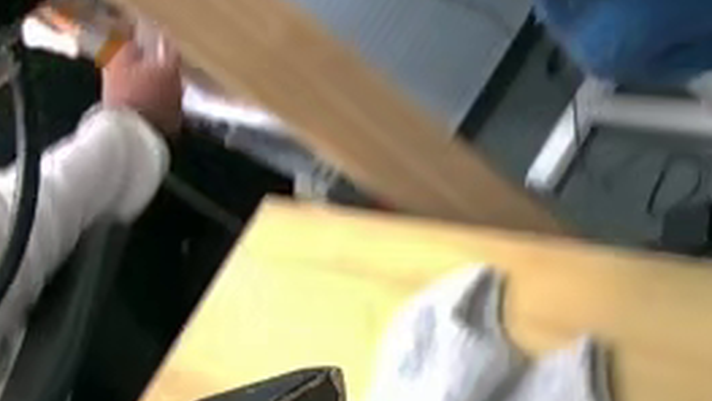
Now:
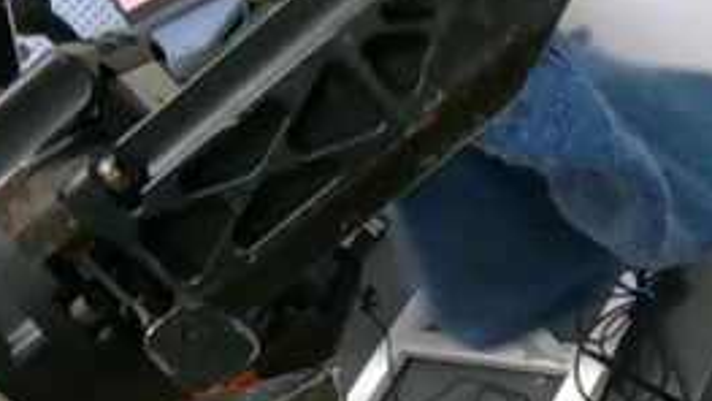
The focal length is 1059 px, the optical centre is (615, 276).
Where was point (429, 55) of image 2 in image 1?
moved
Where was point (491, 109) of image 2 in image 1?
moved
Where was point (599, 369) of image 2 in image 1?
out of view
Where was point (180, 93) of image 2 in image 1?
moved
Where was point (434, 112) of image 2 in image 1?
moved
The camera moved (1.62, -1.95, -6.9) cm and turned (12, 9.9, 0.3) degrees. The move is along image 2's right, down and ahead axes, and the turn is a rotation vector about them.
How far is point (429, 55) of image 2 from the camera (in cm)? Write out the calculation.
Match in image 1: it moved, so can't triangulate
Estimated depth ≈ 12.9 cm
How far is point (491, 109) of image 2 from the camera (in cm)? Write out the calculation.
Match in image 1: it moved, so can't triangulate
Estimated depth ≈ 13.8 cm
